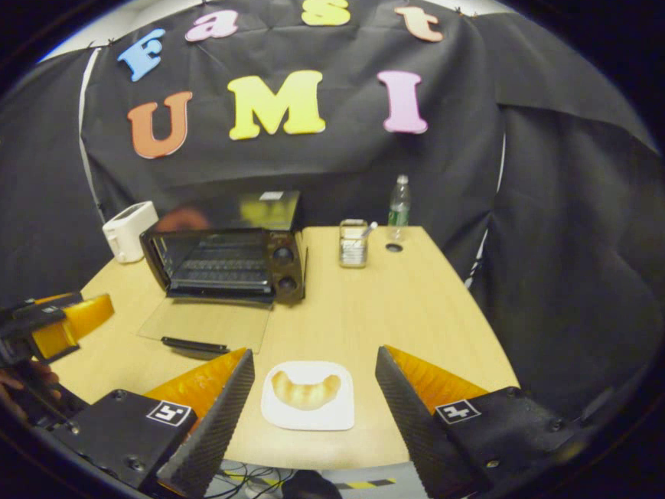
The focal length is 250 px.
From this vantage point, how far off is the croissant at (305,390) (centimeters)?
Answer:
Roughly 30.1 centimeters
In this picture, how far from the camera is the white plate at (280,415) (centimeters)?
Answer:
Roughly 26.0 centimeters
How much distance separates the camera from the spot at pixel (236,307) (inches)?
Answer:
Roughly 18.8 inches
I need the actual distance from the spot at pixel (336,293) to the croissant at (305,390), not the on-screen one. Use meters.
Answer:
Roughly 0.262 meters
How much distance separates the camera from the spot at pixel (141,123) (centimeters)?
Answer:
Roughly 60.3 centimeters
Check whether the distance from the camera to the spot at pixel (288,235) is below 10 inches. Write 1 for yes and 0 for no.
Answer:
0
